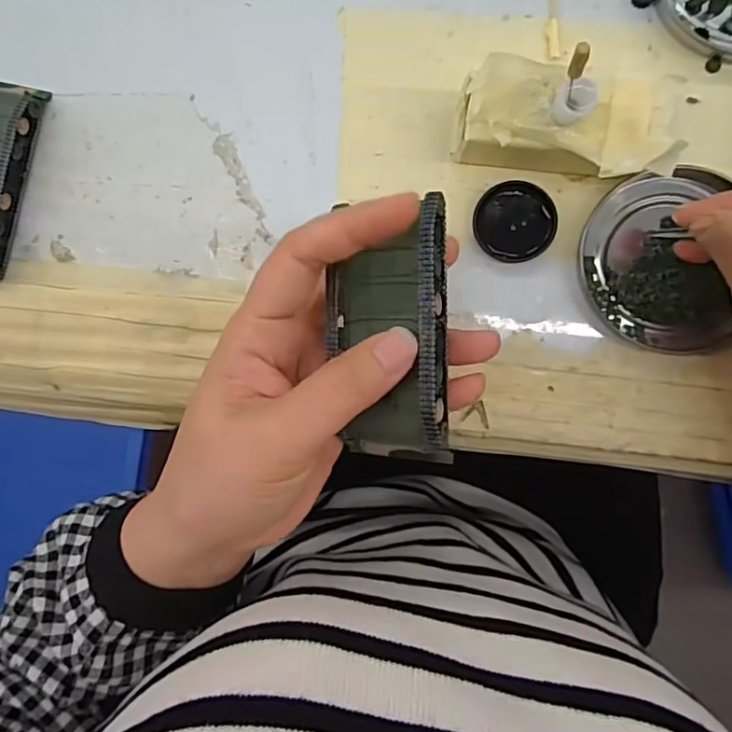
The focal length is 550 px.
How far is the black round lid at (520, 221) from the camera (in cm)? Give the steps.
Endpoints: (472, 221), (557, 221)
Physical span ≈ 3.9 cm
Span in the image = 557 - 472 = 85 px
Depth = focal length × physical span / span in the image = 550 × 3.9 / 85 = 25.2 cm
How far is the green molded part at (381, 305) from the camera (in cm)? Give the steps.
Endpoints: (428, 193), (433, 463)
Physical span ≈ 10.1 cm
Span in the image = √((433 - 428)² + (463 - 193)²) = 270 px
Depth = focal length × physical span / span in the image = 550 × 10.1 / 270 = 20.6 cm
